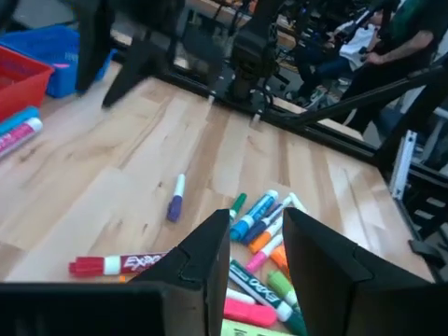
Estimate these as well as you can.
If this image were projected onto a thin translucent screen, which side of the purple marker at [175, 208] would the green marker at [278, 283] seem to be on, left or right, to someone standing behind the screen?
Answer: Left
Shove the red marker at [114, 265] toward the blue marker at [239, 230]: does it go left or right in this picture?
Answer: Right
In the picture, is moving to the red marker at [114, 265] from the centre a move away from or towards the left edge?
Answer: Towards
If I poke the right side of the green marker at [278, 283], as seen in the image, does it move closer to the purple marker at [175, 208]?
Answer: Yes
